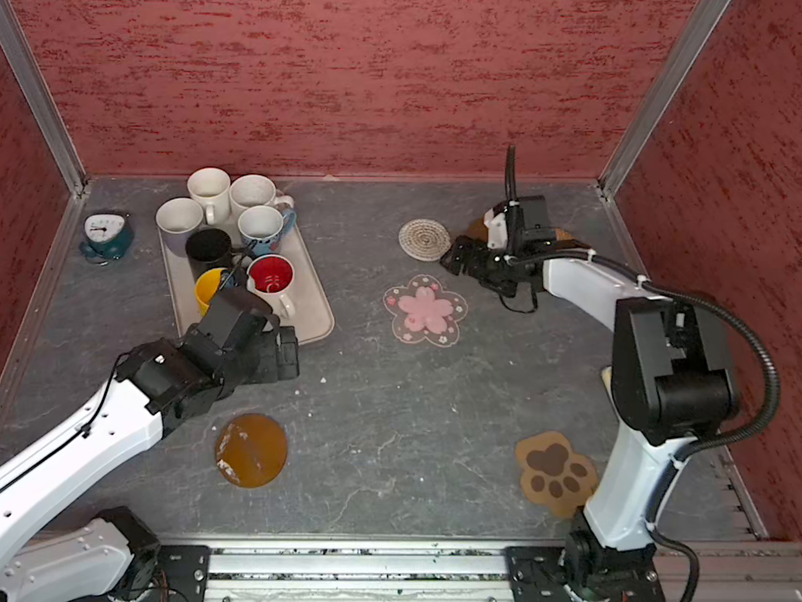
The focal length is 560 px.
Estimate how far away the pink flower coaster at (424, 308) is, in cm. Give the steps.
Physical size ≈ 15.1 cm
Edge pixels: (383, 301), (465, 316)
Apparent size = √((465 - 383)² + (316 - 301)²) = 83 px
Distance = focal length × physical size / apparent size = 560 × 15.1 / 83 = 101.9 cm
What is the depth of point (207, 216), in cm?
106.1
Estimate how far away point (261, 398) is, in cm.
92.7
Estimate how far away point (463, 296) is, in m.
1.044
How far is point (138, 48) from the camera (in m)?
1.020
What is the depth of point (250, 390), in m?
0.935
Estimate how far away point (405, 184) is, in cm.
124.1
